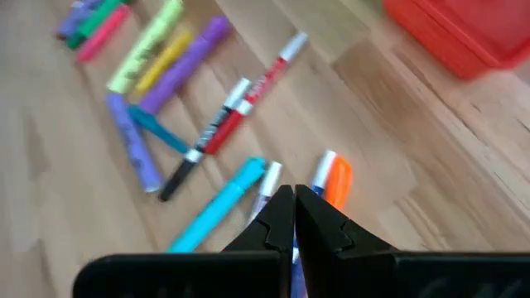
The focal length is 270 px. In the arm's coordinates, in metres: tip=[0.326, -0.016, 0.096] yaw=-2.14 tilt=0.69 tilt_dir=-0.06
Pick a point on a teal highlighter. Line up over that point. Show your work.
Teal highlighter: at (251, 170)
Going straight down, the gripper lands at: (336, 204)
Offset right in the image ~ -0.065 m
Offset up in the image ~ 0.027 m
Image right, in the arm's axes = (cos(yaw), sin(yaw)) = (cos(-2.14), sin(-2.14)) = (-0.539, -0.842)
Image up, in the arm's axes = (-sin(yaw), cos(yaw)) = (0.842, -0.539)
Move = offset right * image right + offset up * image up = -0.065 * (-0.539, -0.842) + 0.027 * (0.842, -0.539) = (0.058, 0.040) m
Target = tip + move = (0.326, -0.016) + (0.058, 0.040) = (0.384, 0.024) m
Length of the move = sqrt(0.058**2 + 0.040**2) = 0.070 m
Lined up before the move (within 0.02 m)? 0.070 >= 0.02, so no
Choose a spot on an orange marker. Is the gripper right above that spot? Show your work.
Orange marker: at (339, 182)
Going straight down, the gripper lands at: (336, 204)
Offset right in the image ~ 0.004 m
Offset up in the image ~ 0.016 m
Image right, in the arm's axes = (cos(yaw), sin(yaw)) = (cos(-2.14), sin(-2.14)) = (-0.539, -0.842)
Image up, in the arm's axes = (-sin(yaw), cos(yaw)) = (0.842, -0.539)
Move = offset right * image right + offset up * image up = 0.004 * (-0.539, -0.842) + 0.016 * (0.842, -0.539) = (0.011, -0.012) m
Target = tip + move = (0.326, -0.016) + (0.011, -0.012) = (0.337, -0.028) m
Length of the move = sqrt(0.011**2 + (-0.012)**2) = 0.016 m
Lined up (within 0.02 m)? 0.016 < 0.02, so yes
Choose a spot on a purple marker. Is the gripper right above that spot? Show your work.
Purple marker: at (174, 79)
Going straight down, the gripper lands at: (336, 204)
Offset right in the image ~ -0.145 m
Offset up in the image ~ 0.121 m
Image right, in the arm's axes = (cos(yaw), sin(yaw)) = (cos(-2.14), sin(-2.14)) = (-0.539, -0.842)
Image up, in the arm's axes = (-sin(yaw), cos(yaw)) = (0.842, -0.539)
Move = offset right * image right + offset up * image up = -0.145 * (-0.539, -0.842) + 0.121 * (0.842, -0.539) = (0.180, 0.057) m
Target = tip + move = (0.326, -0.016) + (0.180, 0.057) = (0.506, 0.041) m
Length of the move = sqrt(0.180**2 + 0.057**2) = 0.189 m
Lined up (within 0.02 m)? 0.189 >= 0.02, so no
